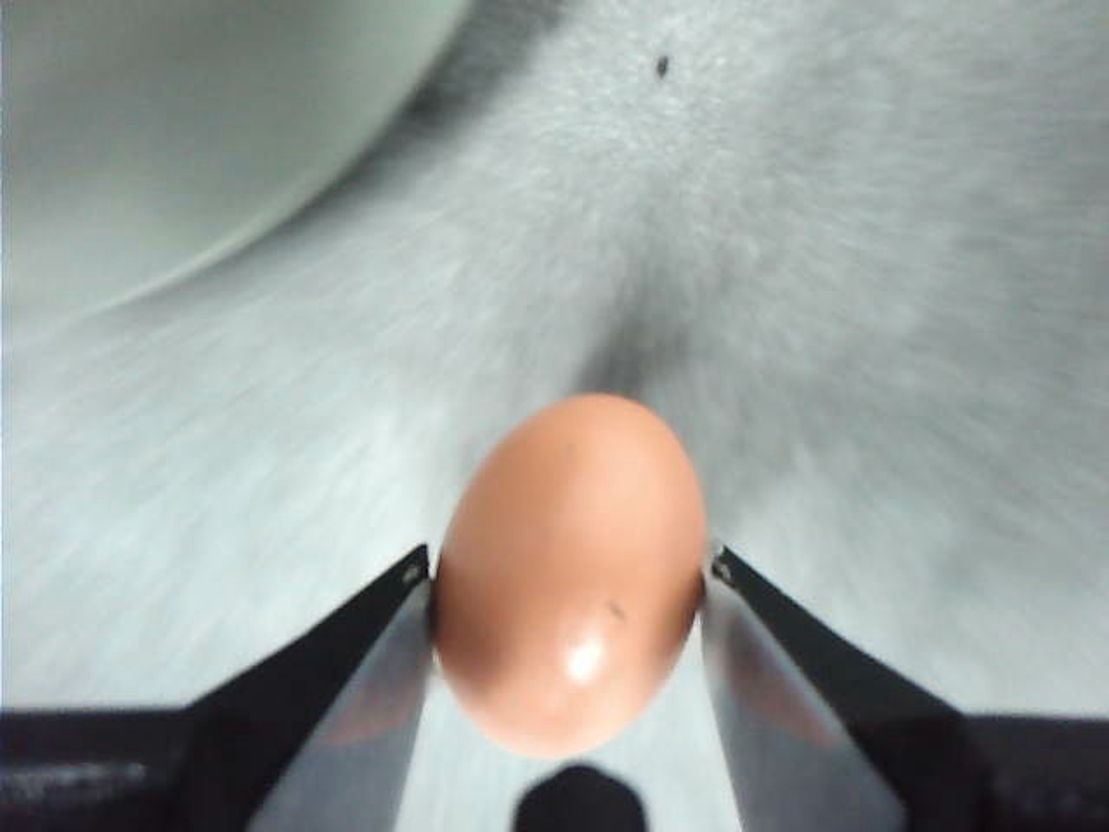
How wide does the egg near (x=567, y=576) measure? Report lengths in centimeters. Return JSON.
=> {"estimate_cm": 3.9}
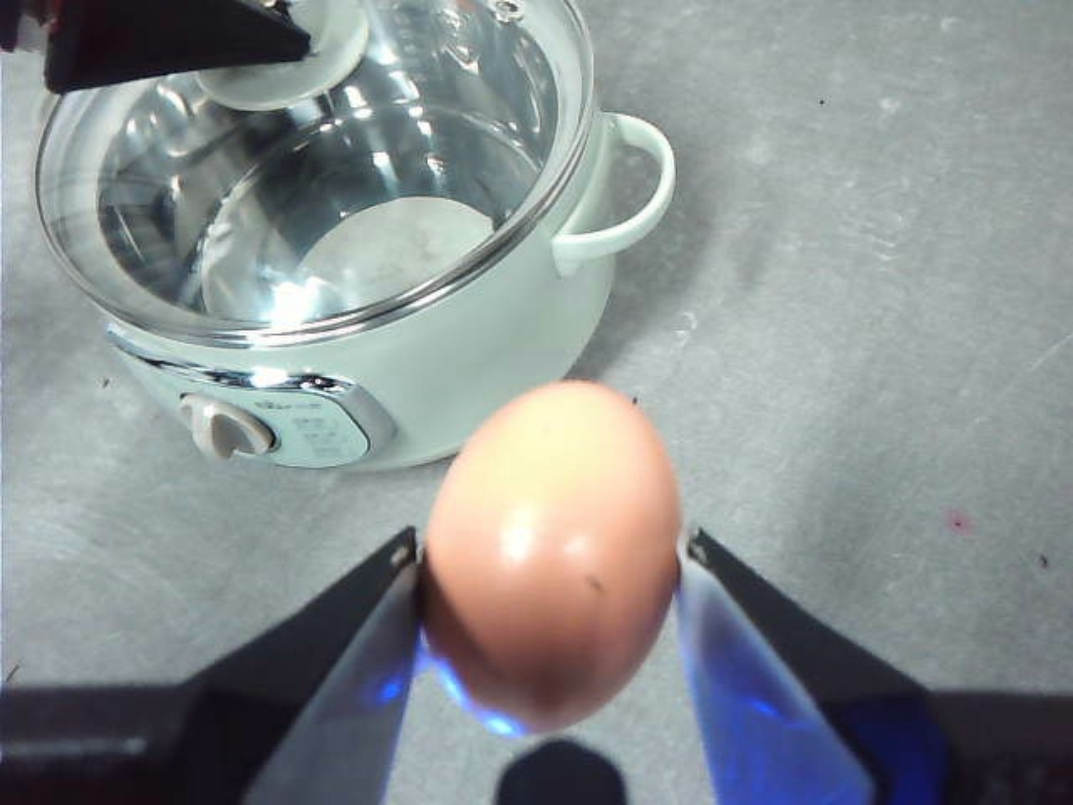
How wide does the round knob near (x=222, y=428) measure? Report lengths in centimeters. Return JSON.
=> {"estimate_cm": 3.6}
